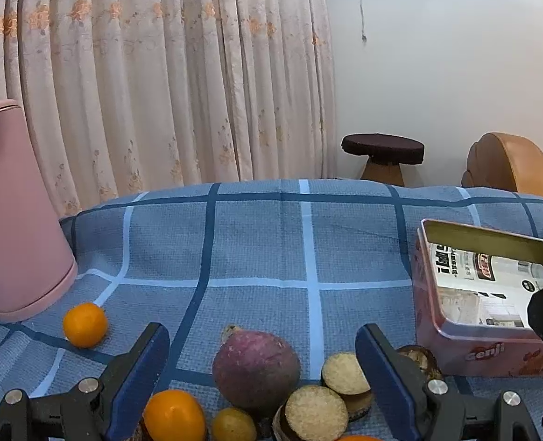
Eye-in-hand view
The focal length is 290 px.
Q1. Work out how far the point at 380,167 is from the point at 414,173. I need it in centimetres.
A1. 58cm.

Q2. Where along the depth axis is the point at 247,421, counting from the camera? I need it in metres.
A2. 0.12m.

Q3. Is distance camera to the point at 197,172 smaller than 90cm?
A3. No.

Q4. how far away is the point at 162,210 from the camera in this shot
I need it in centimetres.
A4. 32cm.

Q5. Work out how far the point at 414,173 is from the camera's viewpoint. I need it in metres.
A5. 2.31m.

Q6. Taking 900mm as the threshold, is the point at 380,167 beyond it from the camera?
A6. Yes.

